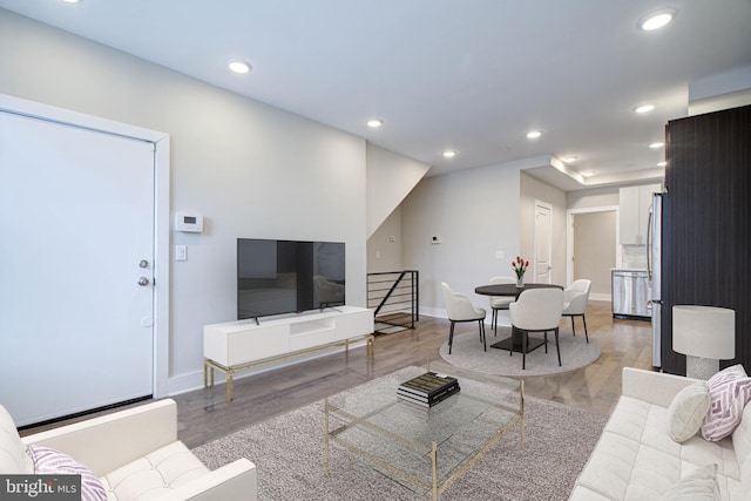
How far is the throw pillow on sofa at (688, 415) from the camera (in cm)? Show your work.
Endpoints: (703, 381), (675, 442)
Real size ≈ 29.2 cm
Size in pixels = √((703 - 675)² + (442 - 381)²) = 67 px
Focal length ≈ 360 px
Depth = focal length · real size / size in pixels = 360 · 29.2 / 67 = 156.9 cm
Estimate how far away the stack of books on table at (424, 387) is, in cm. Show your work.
Endpoints: (403, 400), (454, 377)
Real size ≈ 32.5 cm
Size in pixels = √((454 - 403)² + (400 - 377)²) = 56 px
Depth = focal length · real size / size in pixels = 360 · 32.5 / 56 = 208.9 cm
